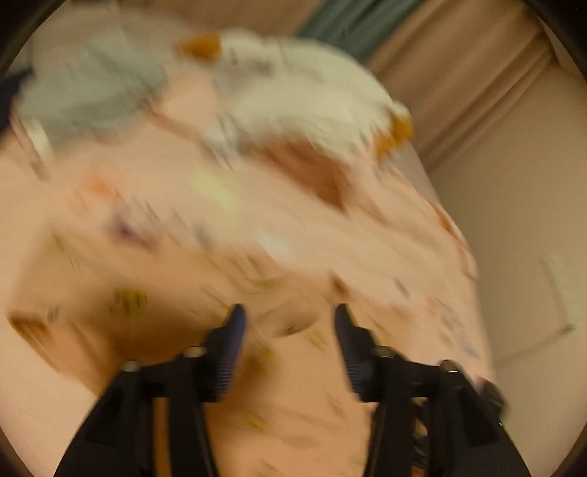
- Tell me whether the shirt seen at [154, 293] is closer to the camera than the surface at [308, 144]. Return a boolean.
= True
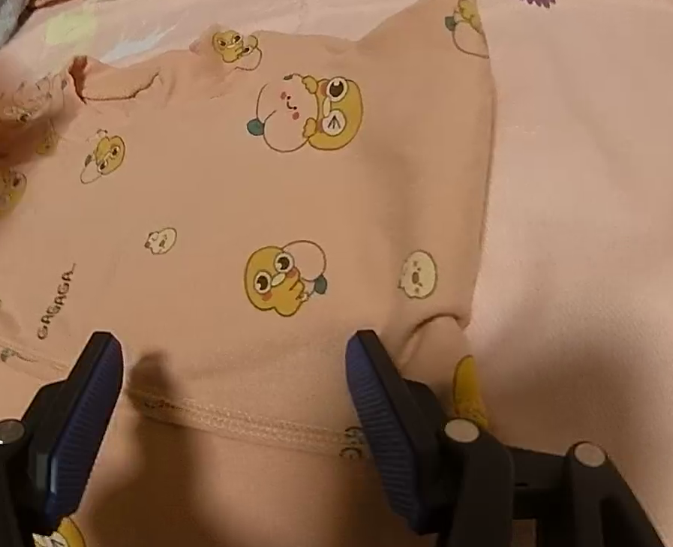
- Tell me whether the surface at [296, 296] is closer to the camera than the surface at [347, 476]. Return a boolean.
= False
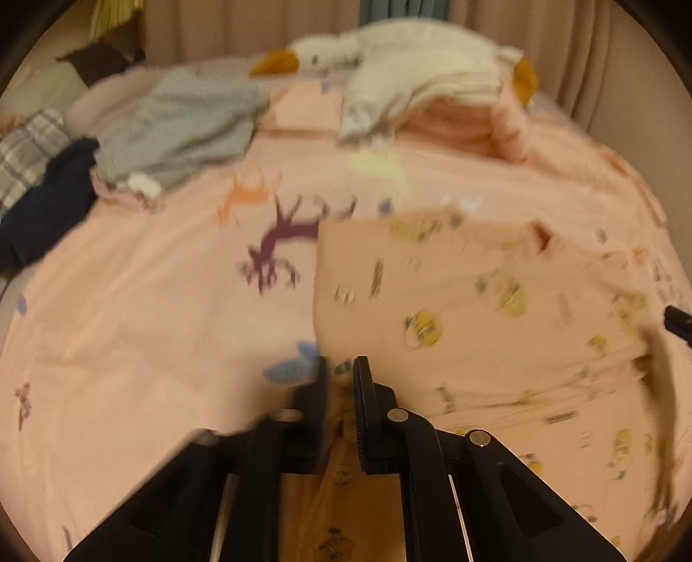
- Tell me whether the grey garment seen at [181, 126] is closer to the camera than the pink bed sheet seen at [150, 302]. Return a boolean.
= False
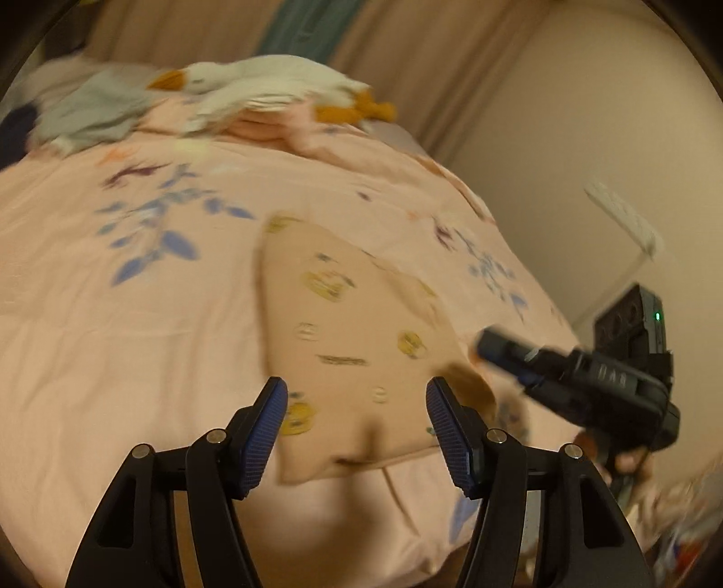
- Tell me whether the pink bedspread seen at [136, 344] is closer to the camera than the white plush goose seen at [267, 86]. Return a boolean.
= True
